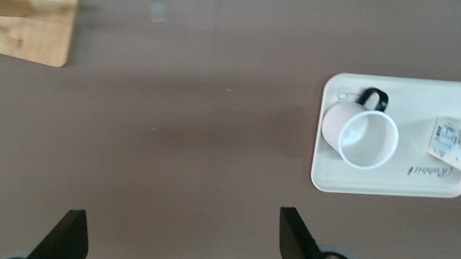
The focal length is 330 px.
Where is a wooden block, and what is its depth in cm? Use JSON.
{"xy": [39, 38], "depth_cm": 52.0}
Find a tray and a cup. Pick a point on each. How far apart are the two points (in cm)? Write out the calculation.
Tray: pixel (414, 173), depth ≈ 60.8 cm
Cup: pixel (361, 134), depth ≈ 58.7 cm
Gap in the image plane ≈ 13.4 cm
Depth gap = 60.8 - 58.7 = 2.1 cm
Straight-line distance = √(gap in the image plane² + depth gap²) = √(13.4² + 2.1²) = 13.6 cm
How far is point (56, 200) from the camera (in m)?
0.582
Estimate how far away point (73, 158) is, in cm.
56.8
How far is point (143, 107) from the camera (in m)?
0.557
